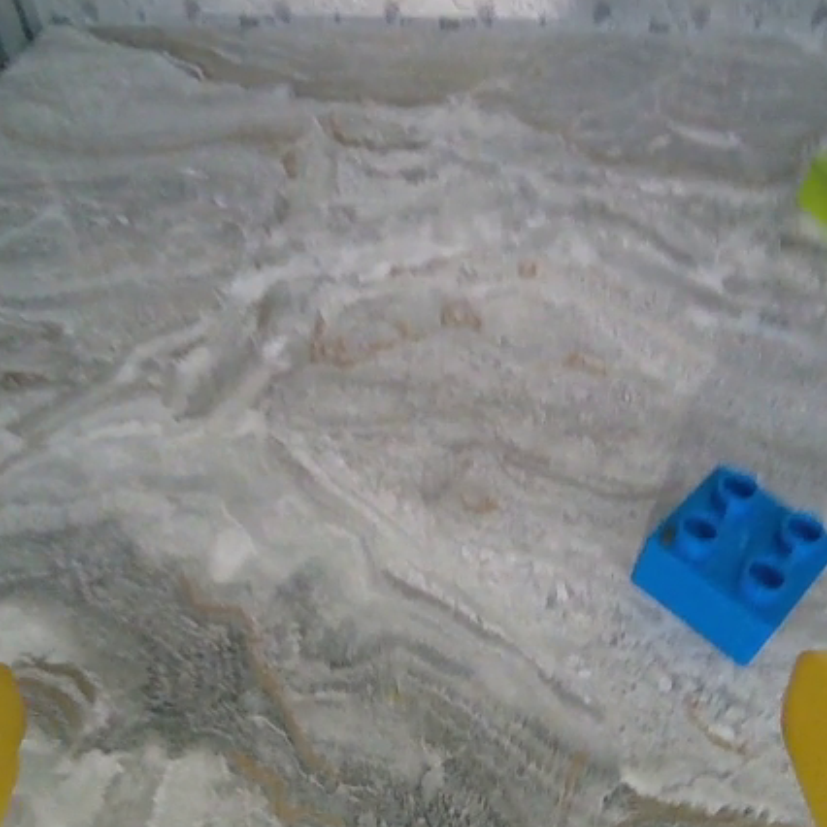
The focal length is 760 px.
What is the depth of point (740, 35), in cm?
38.4
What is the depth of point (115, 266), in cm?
27.7
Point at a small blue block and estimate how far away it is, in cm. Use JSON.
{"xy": [732, 560], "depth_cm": 16.9}
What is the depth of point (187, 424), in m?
0.225
